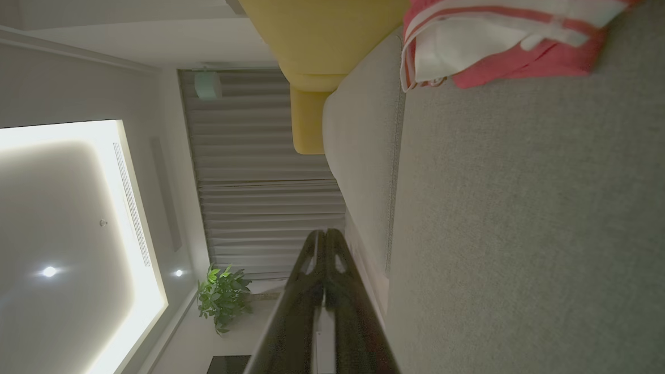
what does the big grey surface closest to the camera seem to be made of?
it looks like it's made of woven fabric.
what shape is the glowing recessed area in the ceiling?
rectangular
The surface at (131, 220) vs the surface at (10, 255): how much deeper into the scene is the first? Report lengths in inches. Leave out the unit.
48.1
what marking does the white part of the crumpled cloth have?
reddish stripes
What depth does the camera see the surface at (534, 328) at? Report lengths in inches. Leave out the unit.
5.7
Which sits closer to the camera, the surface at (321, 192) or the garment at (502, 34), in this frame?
garment at (502, 34)
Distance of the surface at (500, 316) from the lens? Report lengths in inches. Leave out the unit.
6.7
